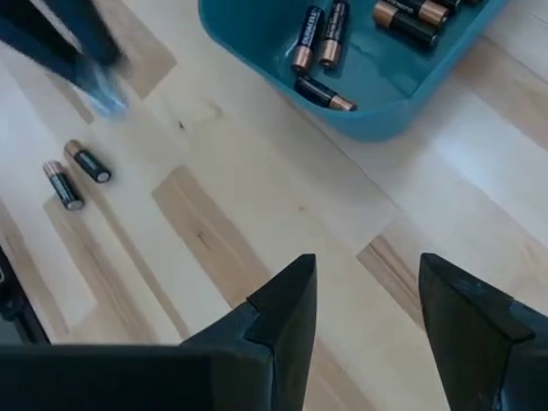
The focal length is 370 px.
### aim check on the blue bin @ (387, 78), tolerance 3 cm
no

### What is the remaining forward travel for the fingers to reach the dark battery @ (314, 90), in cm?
17.7 cm

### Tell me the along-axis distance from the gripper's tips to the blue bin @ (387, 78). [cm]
17.8 cm

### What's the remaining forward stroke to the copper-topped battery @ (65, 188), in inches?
7.8 in

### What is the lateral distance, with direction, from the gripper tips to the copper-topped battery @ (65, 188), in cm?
left 23.3 cm

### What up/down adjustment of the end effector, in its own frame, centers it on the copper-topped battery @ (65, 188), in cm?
down 3.6 cm

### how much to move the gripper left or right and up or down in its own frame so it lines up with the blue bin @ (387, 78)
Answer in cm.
right 2.9 cm, then up 5.1 cm

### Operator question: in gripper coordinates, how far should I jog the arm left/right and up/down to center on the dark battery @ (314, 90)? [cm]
left 2.2 cm, then up 4.3 cm

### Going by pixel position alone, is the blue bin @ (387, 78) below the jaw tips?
no

